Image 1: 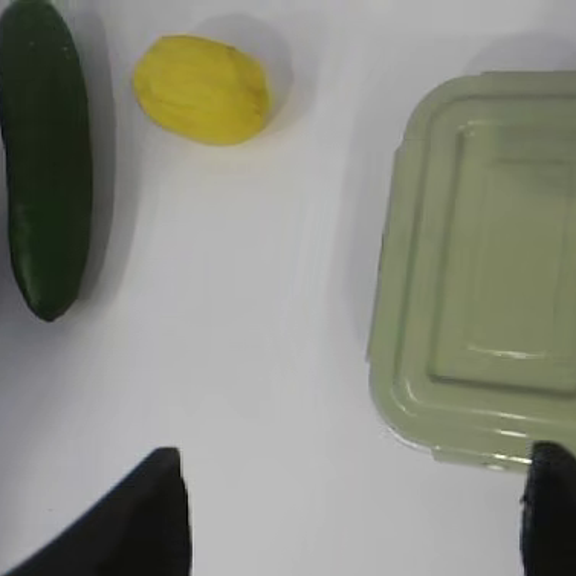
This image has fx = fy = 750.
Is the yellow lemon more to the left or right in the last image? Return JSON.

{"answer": "left"}

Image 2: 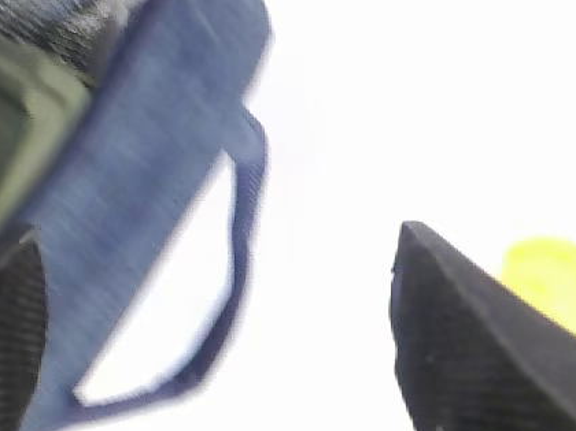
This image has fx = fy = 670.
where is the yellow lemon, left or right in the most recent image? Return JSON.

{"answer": "right"}

